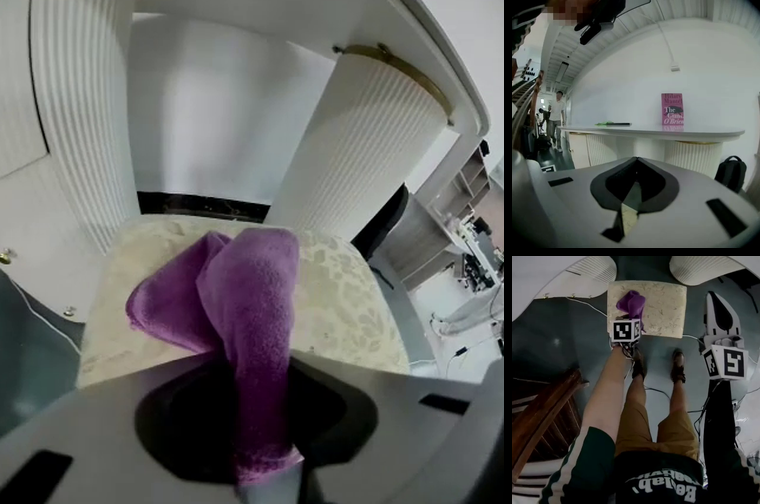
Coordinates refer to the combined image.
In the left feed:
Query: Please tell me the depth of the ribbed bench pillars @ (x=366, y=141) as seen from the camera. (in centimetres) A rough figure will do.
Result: 29 centimetres
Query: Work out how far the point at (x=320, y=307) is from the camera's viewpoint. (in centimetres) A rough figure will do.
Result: 16 centimetres
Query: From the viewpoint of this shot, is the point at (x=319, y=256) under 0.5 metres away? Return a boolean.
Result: true
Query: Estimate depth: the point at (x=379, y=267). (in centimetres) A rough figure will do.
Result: 97 centimetres
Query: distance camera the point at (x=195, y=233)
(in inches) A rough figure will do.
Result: 7 inches
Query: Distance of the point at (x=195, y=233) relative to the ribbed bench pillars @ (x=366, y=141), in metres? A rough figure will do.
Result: 0.37 metres
